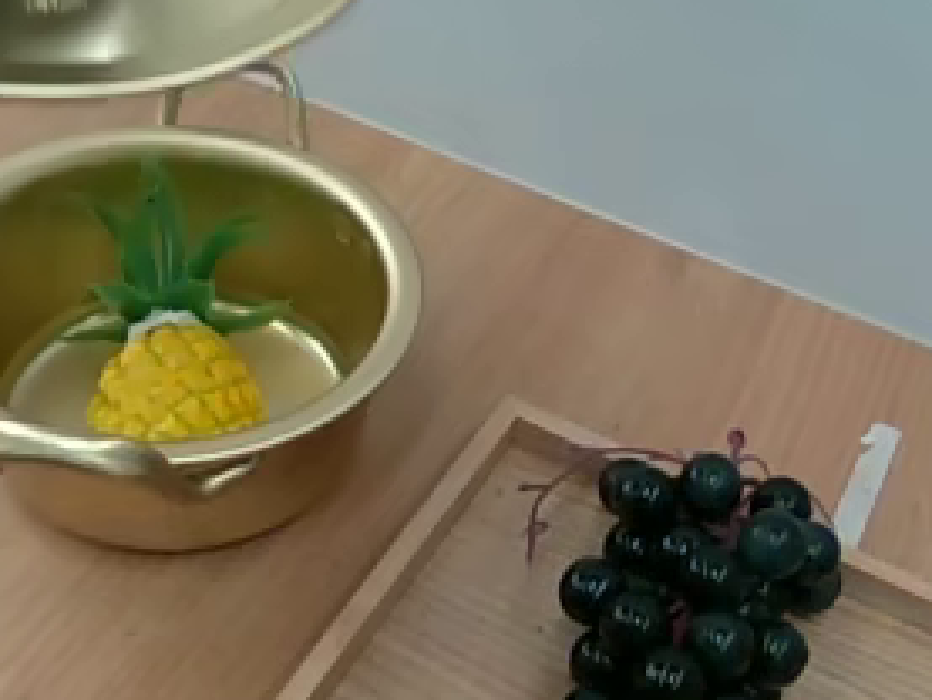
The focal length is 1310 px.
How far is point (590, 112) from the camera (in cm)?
55.7
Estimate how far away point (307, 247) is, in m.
0.477
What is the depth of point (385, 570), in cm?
41.3
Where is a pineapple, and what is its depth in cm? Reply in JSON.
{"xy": [176, 381], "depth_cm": 41.3}
